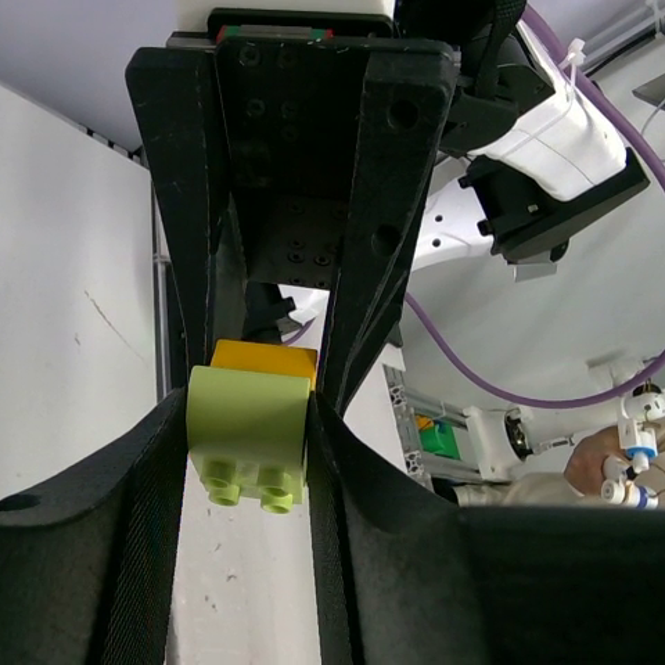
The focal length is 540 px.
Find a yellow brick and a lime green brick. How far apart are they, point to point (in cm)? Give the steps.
Yellow brick: pixel (266, 358), depth ~ 15.6 cm
Lime green brick: pixel (248, 434), depth ~ 13.7 cm
Offset in the image plane ~ 1.9 cm
Depth offset = 15.6 - 13.7 = 1.9 cm
Distance = sqrt(offset in the image plane**2 + depth offset**2) = sqrt(1.9**2 + 1.9**2) = 2.7 cm
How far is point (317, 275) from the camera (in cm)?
20.0
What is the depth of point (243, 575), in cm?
54.7
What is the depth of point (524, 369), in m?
2.040
